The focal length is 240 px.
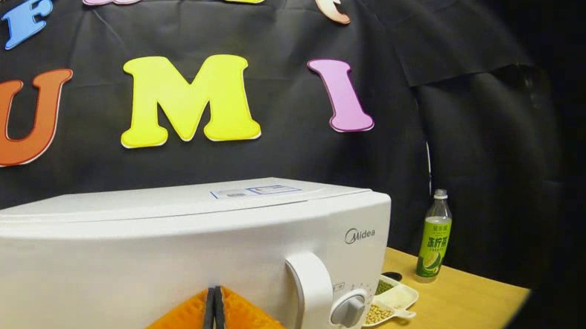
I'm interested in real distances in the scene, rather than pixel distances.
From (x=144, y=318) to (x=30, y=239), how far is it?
0.094 metres

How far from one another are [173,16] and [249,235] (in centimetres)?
78.3

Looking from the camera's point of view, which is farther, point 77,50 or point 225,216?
point 77,50

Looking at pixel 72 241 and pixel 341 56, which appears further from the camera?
pixel 341 56

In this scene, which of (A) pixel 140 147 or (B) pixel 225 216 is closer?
(B) pixel 225 216

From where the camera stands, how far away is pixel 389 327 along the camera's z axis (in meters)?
0.266

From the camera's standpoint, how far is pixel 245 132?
58.7 cm

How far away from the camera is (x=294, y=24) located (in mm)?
700

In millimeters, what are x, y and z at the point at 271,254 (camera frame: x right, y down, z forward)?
(-11, 62, 136)

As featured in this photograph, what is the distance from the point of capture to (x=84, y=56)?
0.403 m

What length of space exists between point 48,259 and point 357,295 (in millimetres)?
231

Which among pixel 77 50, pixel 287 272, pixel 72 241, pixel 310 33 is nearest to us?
pixel 72 241

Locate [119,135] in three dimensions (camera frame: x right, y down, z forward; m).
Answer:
(-0.394, -0.088, 0.443)

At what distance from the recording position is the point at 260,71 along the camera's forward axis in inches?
24.96

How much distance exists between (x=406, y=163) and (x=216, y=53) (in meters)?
0.744

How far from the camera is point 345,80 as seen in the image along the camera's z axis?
748 millimetres

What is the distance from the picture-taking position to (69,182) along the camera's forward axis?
36.2cm

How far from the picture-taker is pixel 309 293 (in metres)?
0.119

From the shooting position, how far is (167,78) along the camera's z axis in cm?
51.9

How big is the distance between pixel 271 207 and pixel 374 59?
3.043ft

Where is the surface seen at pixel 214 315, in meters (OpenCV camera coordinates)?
(-0.033, 0.087, 0.094)

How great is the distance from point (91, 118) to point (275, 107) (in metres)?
0.477

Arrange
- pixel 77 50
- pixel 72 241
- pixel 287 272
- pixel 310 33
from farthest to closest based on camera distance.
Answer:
pixel 310 33 → pixel 77 50 → pixel 287 272 → pixel 72 241
